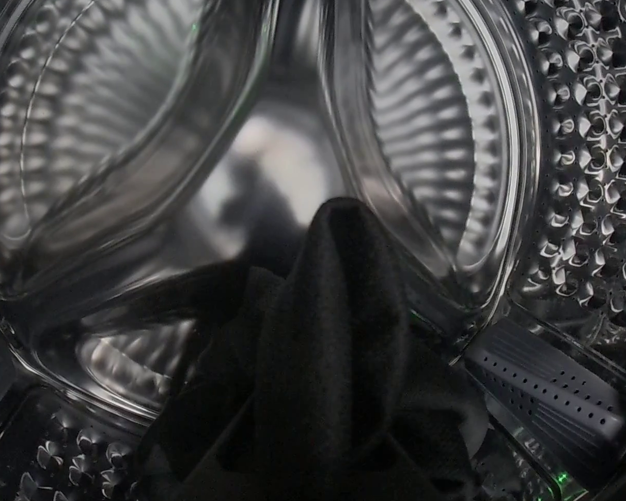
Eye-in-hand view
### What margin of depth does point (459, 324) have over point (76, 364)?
Approx. 72 millimetres

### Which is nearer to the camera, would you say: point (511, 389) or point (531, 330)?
Point (511, 389)

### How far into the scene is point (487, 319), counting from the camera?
Approx. 245 millimetres

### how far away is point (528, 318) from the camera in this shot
Approx. 215 millimetres

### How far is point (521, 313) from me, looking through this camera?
Approx. 223 millimetres

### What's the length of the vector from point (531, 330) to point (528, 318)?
Approx. 13 millimetres

